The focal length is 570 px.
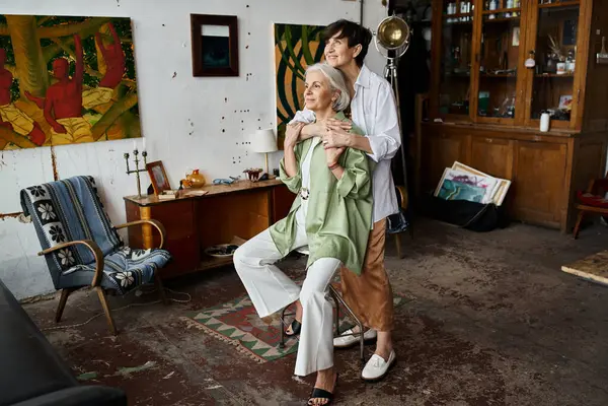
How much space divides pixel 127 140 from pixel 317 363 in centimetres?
253

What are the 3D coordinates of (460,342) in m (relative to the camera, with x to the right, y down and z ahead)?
(0.95, 0.84, 3.47)

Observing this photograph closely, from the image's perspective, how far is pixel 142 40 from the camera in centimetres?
435

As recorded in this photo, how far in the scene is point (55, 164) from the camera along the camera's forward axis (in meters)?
4.11

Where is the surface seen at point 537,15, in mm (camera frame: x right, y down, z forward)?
(2314, -1852, 5672)

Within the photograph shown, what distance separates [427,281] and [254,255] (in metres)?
1.94

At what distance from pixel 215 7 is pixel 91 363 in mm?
2926

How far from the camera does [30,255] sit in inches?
163

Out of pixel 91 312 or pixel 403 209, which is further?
pixel 403 209

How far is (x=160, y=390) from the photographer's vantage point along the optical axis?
9.77 feet

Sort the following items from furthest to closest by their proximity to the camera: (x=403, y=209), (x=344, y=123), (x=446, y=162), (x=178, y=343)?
(x=446, y=162), (x=403, y=209), (x=178, y=343), (x=344, y=123)

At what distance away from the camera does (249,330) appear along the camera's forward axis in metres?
3.69

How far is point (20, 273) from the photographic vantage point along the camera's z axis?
13.5 feet

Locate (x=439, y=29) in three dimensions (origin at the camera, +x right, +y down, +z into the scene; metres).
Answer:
(1.55, -1.98, 6.57)

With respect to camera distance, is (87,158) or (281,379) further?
(87,158)

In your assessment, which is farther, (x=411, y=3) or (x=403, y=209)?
(x=411, y=3)

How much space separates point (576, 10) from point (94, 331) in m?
5.05

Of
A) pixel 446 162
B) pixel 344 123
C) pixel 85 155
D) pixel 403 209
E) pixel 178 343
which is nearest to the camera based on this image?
pixel 344 123

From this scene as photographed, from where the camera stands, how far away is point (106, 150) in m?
4.32

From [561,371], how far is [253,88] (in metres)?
3.28

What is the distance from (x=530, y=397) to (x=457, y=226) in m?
3.33

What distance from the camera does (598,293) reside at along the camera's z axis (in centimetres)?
417

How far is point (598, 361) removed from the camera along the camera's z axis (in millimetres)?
3203
